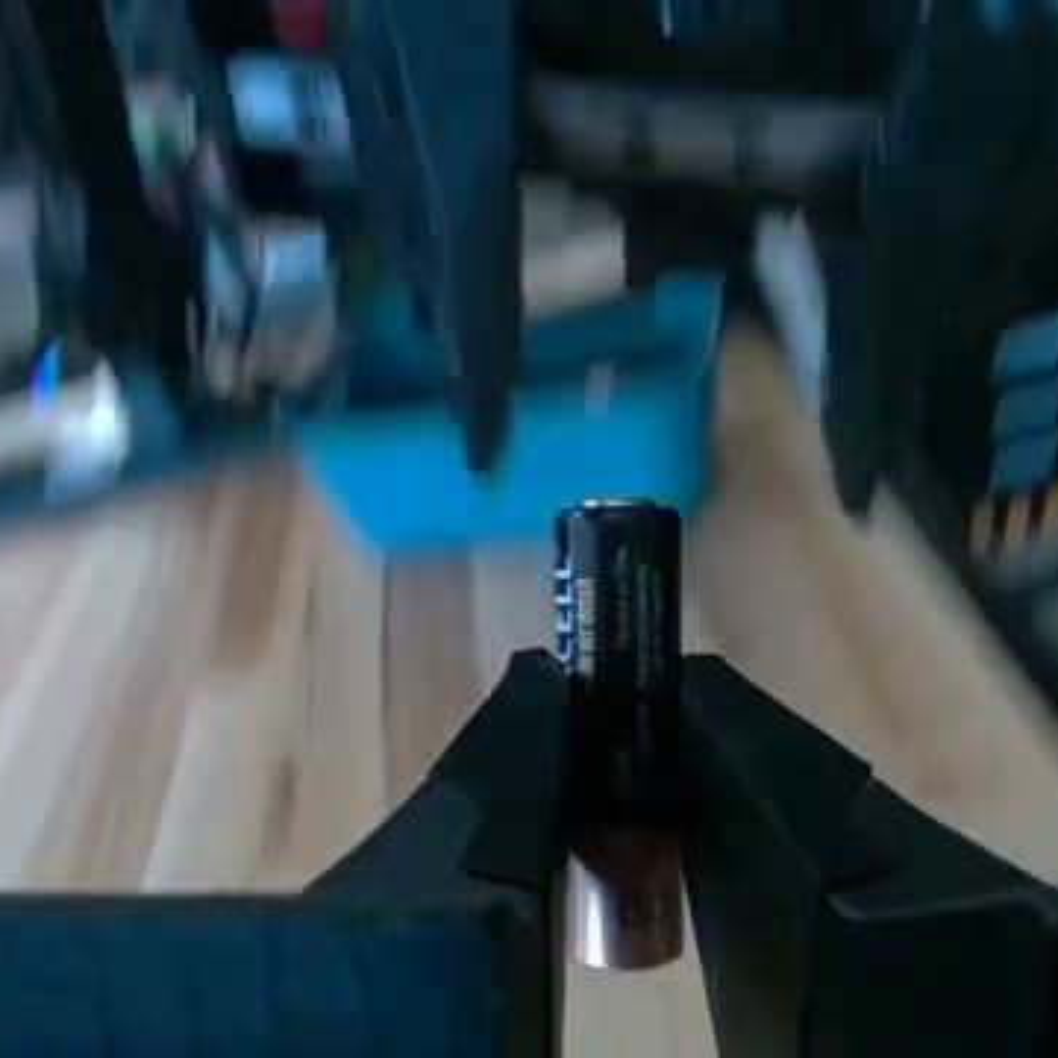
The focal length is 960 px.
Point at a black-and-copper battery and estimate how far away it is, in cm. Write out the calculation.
Pixel: (618, 533)
Edges: (616, 500), (620, 968)
Apparent span = sqrt((620 - 616)^2 + (968 - 500)^2) = 468 px
Physical span ≈ 4.9 cm
Depth = focal length * physical span / apparent span = 960 * 4.9 / 468 = 10.1 cm
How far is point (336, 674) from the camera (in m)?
0.404
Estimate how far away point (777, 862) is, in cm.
6.9
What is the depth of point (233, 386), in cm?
59.3
